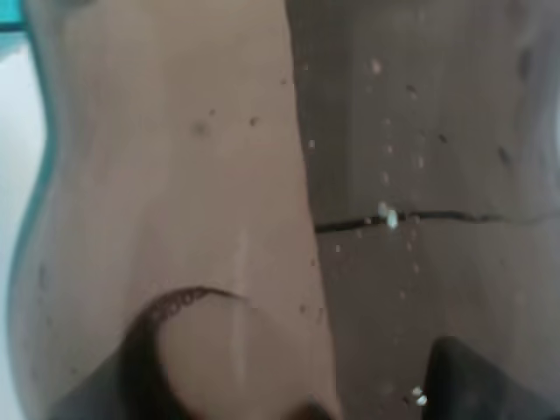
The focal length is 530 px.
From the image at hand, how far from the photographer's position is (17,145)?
0.193 metres

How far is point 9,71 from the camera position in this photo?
0.193 m

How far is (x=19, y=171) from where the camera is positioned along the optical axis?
19.3 cm

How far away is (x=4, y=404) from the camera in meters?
0.185

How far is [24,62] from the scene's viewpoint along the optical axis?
199 mm

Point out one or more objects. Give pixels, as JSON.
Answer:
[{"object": "bottle", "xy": [211, 176]}]
